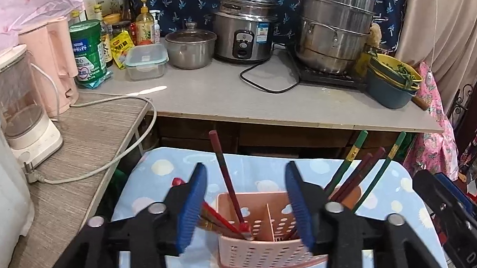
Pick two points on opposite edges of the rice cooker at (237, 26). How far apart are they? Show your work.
True size ~ 22.8 cm
Endpoints: (212, 24), (273, 30)
Size in the image = sqrt((273 - 212)**2 + (30 - 24)**2) = 61 px
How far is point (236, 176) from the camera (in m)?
0.425
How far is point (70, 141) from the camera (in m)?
0.353
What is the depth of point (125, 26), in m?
0.703
